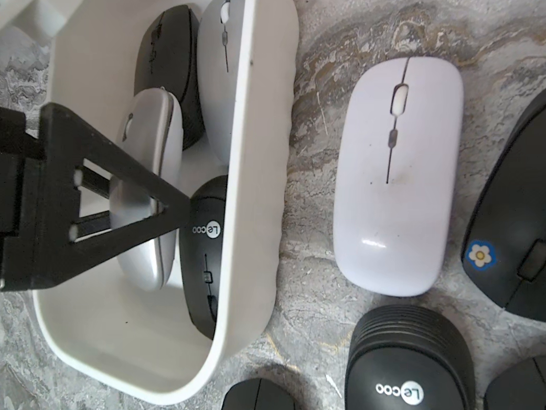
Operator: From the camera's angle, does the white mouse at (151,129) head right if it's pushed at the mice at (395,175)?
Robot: yes
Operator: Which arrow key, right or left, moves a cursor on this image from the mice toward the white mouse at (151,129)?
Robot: left
